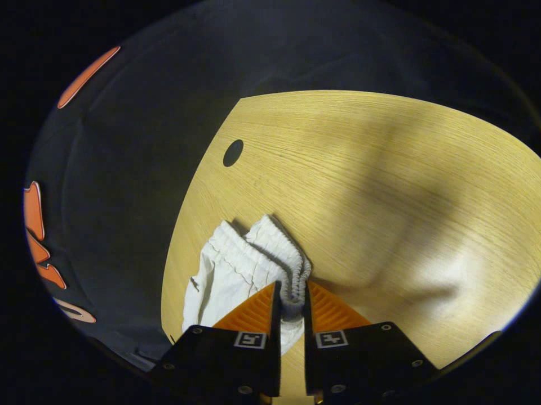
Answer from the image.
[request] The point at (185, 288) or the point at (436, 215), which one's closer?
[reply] point at (436, 215)
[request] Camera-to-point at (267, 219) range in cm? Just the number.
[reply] 18.3
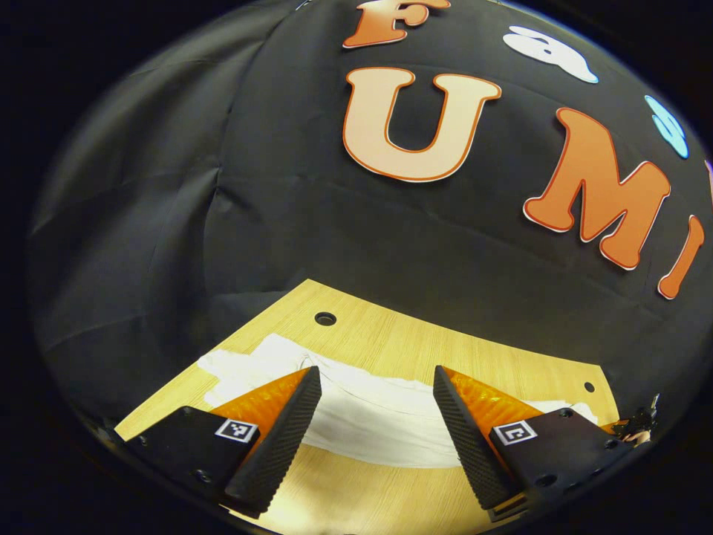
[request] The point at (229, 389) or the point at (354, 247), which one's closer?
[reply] point at (229, 389)
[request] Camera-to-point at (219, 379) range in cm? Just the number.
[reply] 35.8
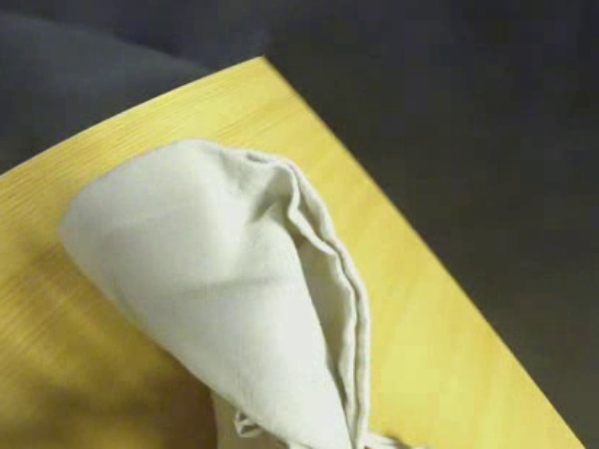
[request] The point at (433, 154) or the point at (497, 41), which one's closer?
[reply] point at (497, 41)
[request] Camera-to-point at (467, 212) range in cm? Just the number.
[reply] 48.1
